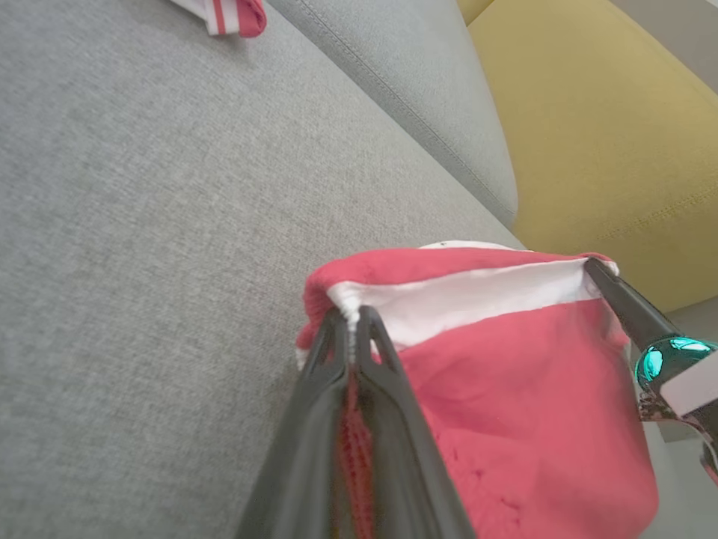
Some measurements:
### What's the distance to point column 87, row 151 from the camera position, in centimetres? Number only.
11.0

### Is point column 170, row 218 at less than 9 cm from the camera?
No

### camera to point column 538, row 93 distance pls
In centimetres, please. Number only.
85.4

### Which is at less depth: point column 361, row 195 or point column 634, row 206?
point column 361, row 195

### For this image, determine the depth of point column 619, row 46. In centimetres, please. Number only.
76.6

